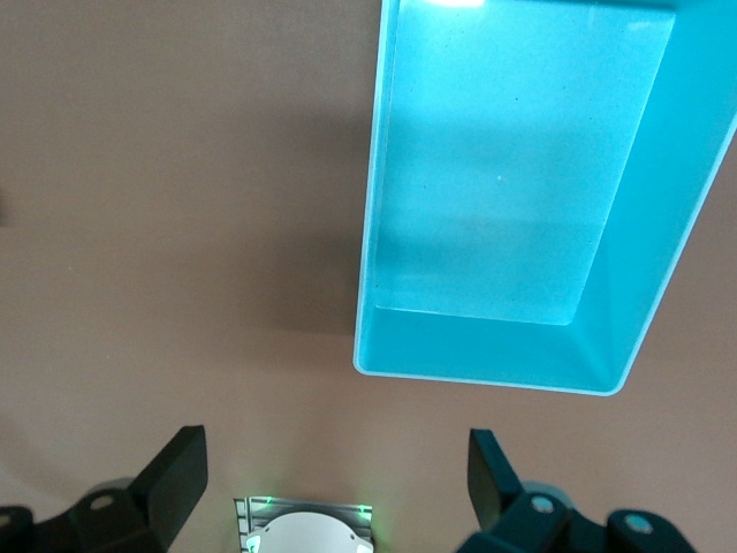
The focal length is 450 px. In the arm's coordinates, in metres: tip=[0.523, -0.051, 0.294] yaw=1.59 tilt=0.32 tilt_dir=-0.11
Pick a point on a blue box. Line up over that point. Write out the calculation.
Blue box: at (551, 137)
Going straight down, the gripper lands at: (364, 252)
Error right in the picture: about 0.162 m
Error up in the picture: about 0.068 m
Picture right, in the arm's axes = (cos(yaw), sin(yaw)) = (cos(1.59), sin(1.59)) = (-0.019, 1.000)
Picture up, in the arm's axes = (-sin(yaw), cos(yaw)) = (-1.000, -0.019)
Move = error right * picture right + error up * picture up = 0.162 * (-0.019, 1.000) + 0.068 * (-1.000, -0.019) = (-0.071, 0.161) m
New position = tip + move = (0.523, -0.051) + (-0.071, 0.161) = (0.452, 0.110) m
Length of the move = sqrt((-0.071)^2 + 0.161^2) = 0.176 m
Lined up before moving (within 0.02 m)? 0.176 >= 0.02, so no
